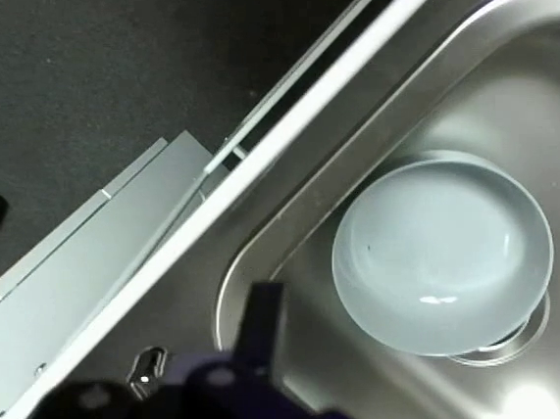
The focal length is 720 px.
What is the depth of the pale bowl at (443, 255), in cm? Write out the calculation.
Actual span ~ 17.7 cm
Edges: (384, 344), (500, 171)
Span in pixels = sqrt((500 - 384)**2 + (344 - 171)**2) = 208 px
Distance from the camera = focal length * actual span / span in pixels = 720 * 17.7 / 208 = 61.3 cm
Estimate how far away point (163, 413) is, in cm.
11.4
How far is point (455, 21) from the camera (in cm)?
43.5
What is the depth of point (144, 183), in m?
1.081
